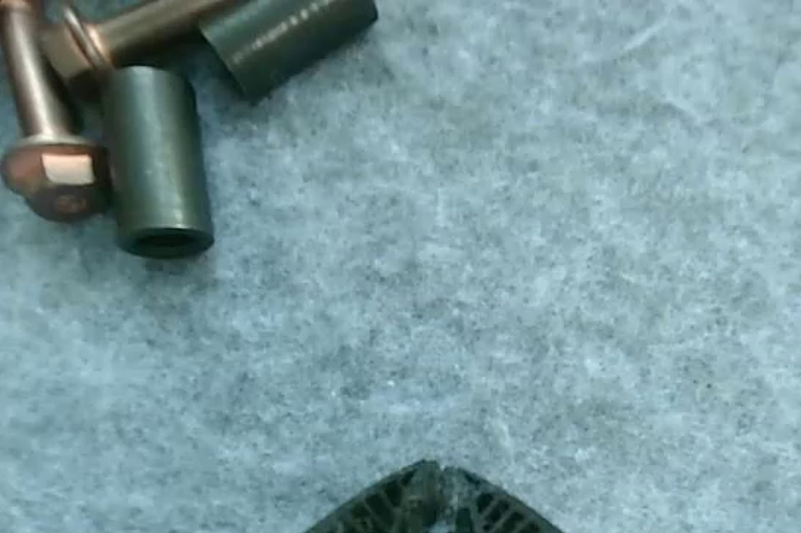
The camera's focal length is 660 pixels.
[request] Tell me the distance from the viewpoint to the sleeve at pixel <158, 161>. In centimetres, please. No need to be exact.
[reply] Roughly 13 centimetres.
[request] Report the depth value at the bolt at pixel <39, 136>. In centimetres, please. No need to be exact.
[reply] 13 centimetres.
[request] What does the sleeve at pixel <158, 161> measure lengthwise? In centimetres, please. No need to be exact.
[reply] Probably 4 centimetres.
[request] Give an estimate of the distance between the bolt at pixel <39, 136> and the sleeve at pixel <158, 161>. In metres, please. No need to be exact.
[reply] 0.02 metres or so.
